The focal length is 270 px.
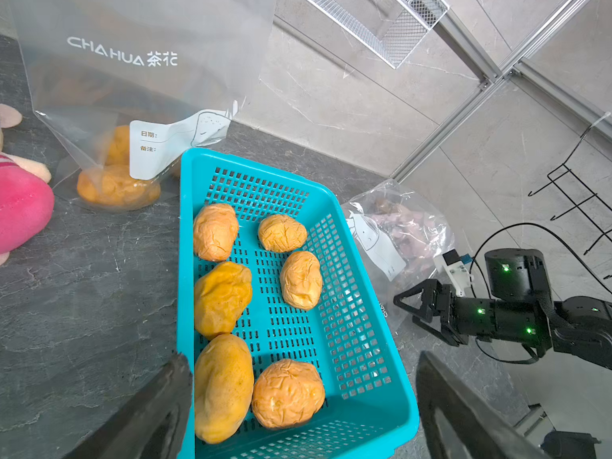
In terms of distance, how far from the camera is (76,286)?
0.29m

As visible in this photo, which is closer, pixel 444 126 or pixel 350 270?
pixel 350 270

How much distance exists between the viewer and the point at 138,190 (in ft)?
1.07

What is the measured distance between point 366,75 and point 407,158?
39.9 cm

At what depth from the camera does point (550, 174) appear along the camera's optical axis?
701mm

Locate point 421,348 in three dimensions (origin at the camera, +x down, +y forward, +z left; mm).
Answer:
(222, 548, -232)

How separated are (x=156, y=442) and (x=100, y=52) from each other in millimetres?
245

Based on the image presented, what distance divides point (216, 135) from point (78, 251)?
20.5 cm

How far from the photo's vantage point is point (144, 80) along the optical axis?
0.766 feet

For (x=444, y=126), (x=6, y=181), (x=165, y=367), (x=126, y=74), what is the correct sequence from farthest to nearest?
1. (x=444, y=126)
2. (x=6, y=181)
3. (x=126, y=74)
4. (x=165, y=367)

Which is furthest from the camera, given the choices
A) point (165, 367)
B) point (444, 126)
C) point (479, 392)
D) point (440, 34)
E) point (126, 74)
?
point (444, 126)

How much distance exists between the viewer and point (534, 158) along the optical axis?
729 millimetres

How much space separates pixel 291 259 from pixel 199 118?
228mm

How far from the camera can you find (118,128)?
0.26 metres

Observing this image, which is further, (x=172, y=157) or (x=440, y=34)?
(x=440, y=34)

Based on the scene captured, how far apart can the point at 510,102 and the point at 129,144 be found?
983 millimetres

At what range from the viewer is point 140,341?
11.64 inches

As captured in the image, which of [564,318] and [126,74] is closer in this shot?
[126,74]

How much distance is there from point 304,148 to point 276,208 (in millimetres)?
337

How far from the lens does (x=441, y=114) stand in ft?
2.87

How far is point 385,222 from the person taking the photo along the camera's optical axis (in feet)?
2.06

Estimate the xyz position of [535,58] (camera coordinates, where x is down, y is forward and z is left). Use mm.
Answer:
(-459, 751, -655)

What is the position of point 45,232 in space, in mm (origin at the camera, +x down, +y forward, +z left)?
(3, 303, 295)
